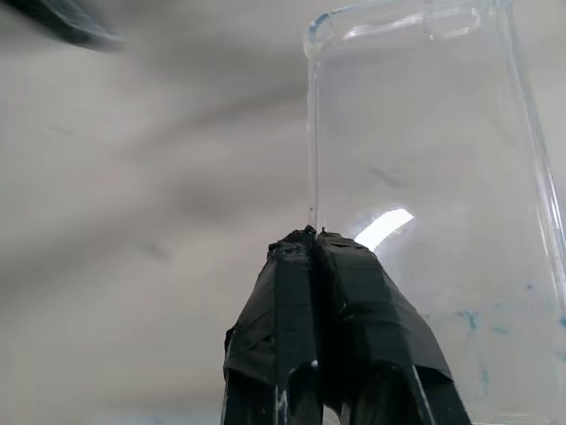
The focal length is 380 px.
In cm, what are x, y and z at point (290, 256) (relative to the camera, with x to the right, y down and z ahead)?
(0.1, 0.9, 7.9)

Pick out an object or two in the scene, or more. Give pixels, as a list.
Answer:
- clear plastic phone case (428, 179)

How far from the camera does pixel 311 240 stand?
0.091 metres

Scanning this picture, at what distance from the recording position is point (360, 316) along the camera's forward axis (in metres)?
0.061

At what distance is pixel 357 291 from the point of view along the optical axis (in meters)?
0.065

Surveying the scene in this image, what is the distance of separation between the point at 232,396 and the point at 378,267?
3.5 cm

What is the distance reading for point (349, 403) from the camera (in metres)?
0.062

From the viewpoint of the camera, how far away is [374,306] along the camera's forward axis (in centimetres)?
6.3

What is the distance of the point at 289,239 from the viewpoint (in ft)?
0.316

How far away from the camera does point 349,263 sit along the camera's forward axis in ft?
0.234

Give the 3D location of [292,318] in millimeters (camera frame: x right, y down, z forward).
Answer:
(1, 17, 61)

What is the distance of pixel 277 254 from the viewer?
80mm
